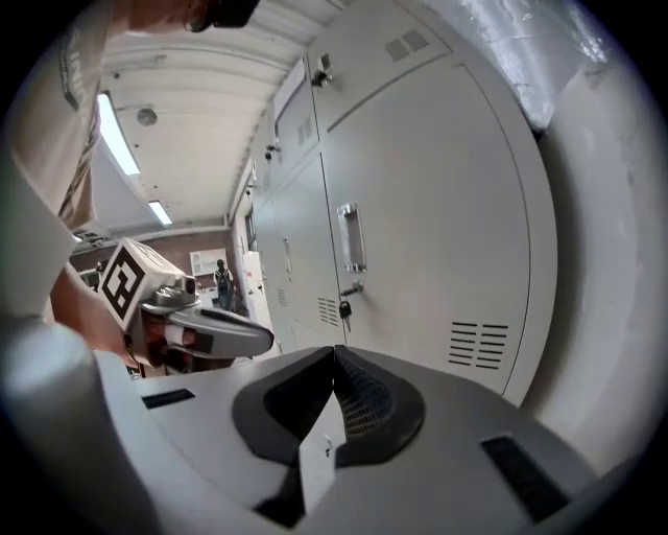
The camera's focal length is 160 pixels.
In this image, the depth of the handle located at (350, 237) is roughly 259 mm.
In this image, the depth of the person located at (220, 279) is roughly 3309 mm.
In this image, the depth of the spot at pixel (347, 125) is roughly 222 mm.
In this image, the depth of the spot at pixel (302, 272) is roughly 428 mm.
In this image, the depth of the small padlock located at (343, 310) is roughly 242 mm.
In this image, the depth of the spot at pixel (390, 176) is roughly 189 mm.
